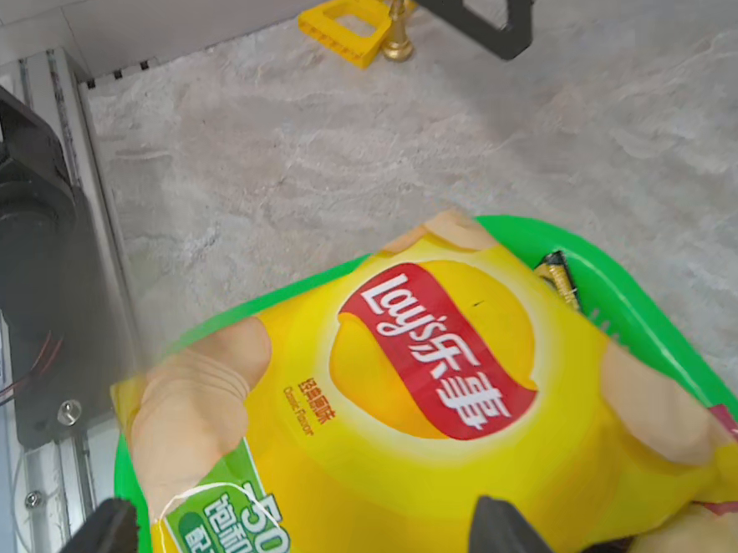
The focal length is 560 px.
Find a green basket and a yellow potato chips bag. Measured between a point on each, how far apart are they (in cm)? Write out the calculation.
Green basket: at (630, 317), depth: about 27.7 cm
Yellow potato chips bag: at (323, 435), depth: about 20.7 cm
Offset in the image plane: about 15.7 cm
Depth offset = 27.7 - 20.7 = 7.0 cm
Total distance = sqrt(offset in the image plane^2 + depth offset^2) = sqrt(15.7^2 + 7.0^2) = 17.2 cm
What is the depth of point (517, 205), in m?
0.45
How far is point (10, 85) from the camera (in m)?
0.60
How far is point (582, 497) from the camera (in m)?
0.19
